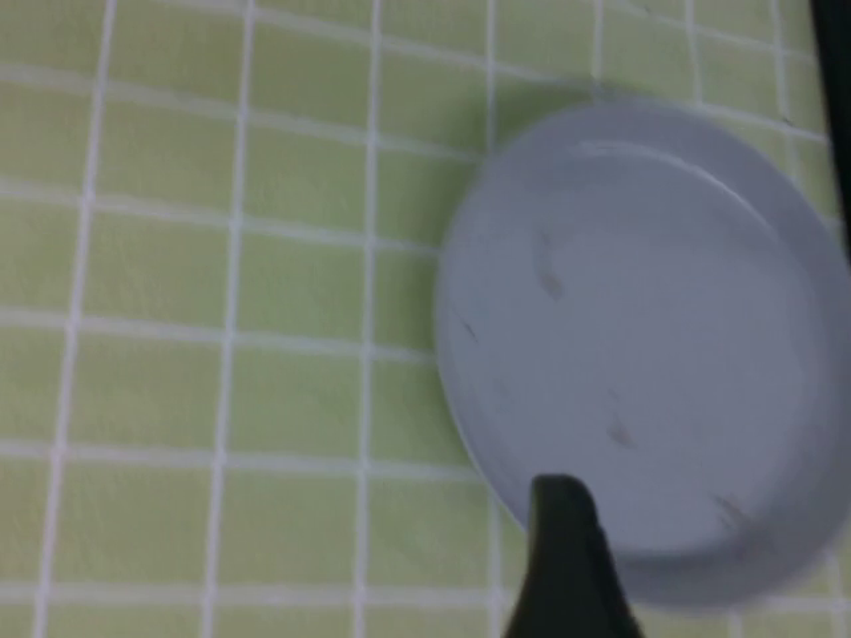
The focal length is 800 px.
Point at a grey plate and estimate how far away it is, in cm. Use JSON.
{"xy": [645, 291], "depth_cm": 34.9}
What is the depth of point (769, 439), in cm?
34.2
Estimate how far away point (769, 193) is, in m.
0.381
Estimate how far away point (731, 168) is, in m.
0.380
